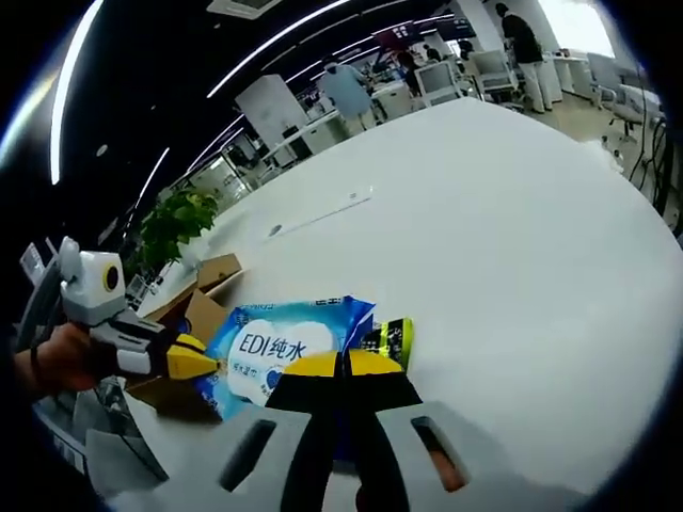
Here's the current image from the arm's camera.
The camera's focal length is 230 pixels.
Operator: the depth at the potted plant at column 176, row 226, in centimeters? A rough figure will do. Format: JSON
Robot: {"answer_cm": 61}
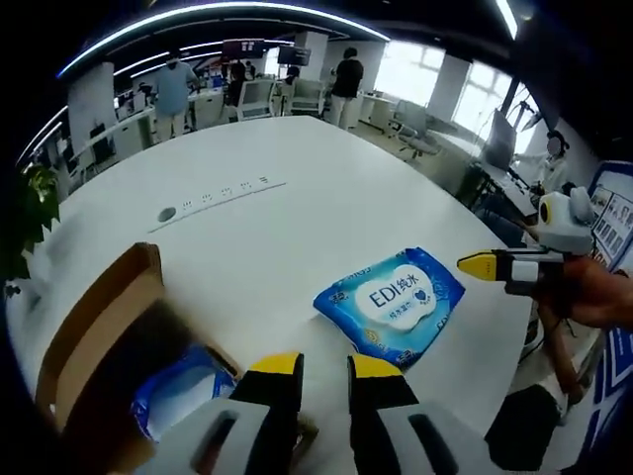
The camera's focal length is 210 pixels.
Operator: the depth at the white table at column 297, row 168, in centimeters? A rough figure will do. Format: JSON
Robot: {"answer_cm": 46}
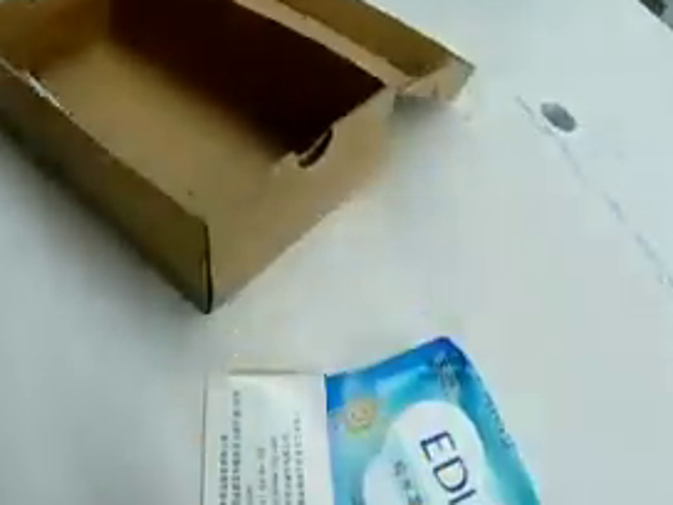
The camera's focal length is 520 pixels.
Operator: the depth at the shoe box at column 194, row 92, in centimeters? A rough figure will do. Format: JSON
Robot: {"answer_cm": 40}
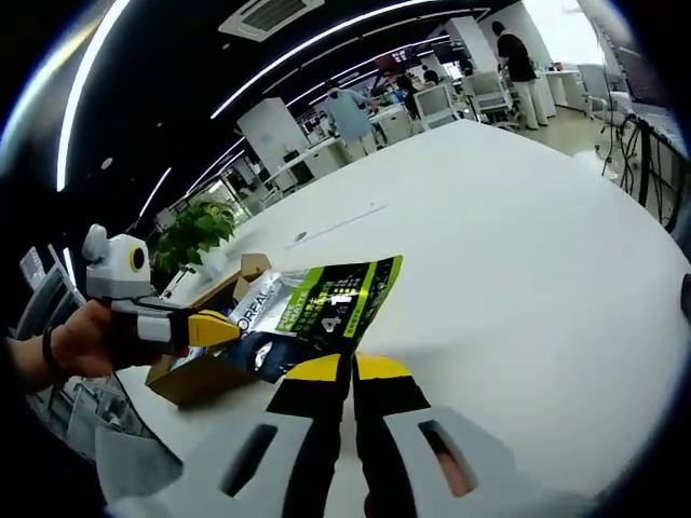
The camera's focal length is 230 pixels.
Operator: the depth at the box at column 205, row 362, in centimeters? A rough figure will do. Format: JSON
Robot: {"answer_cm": 25}
